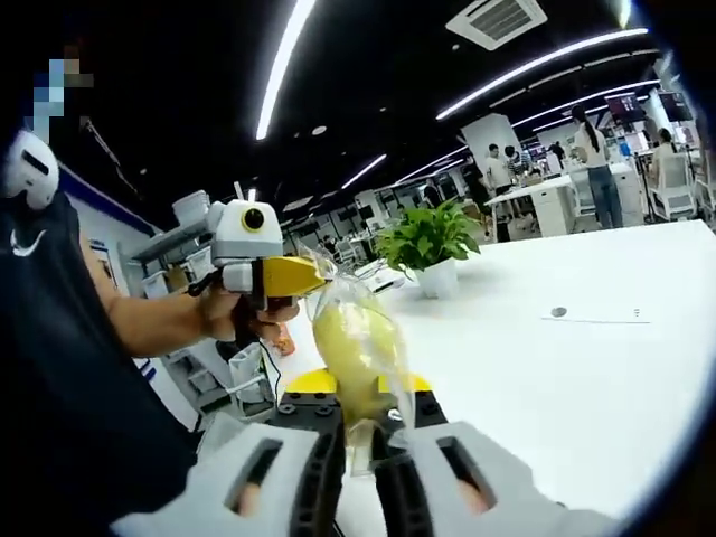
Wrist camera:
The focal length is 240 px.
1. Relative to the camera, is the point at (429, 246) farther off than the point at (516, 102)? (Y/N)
N
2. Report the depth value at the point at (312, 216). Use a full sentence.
In this image, the depth of the point at (312, 216) is roughly 18.5 feet.
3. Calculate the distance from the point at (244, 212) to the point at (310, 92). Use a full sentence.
A straight line from the point at (244, 212) to the point at (310, 92) would be 9.2 feet long.
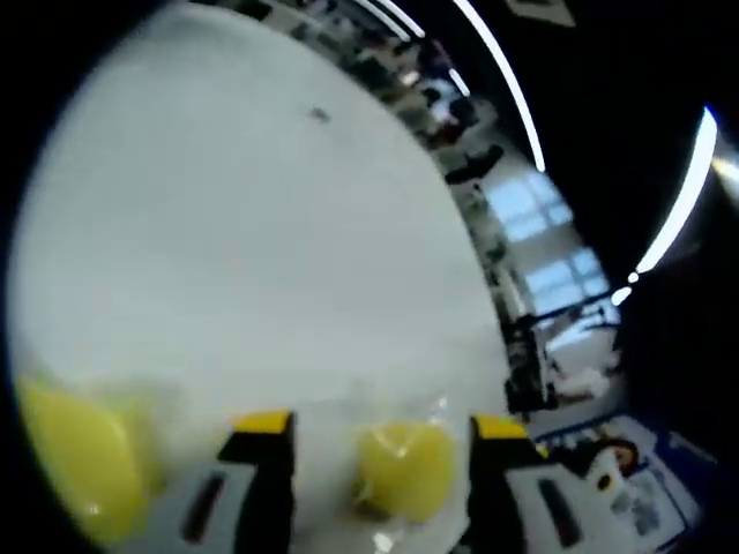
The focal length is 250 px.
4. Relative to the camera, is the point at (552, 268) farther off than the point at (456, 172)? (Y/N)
Y
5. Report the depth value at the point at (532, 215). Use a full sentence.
In this image, the depth of the point at (532, 215) is roughly 11.8 feet.
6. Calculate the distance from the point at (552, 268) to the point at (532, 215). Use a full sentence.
A straight line from the point at (552, 268) to the point at (532, 215) would be 3.5 feet long.
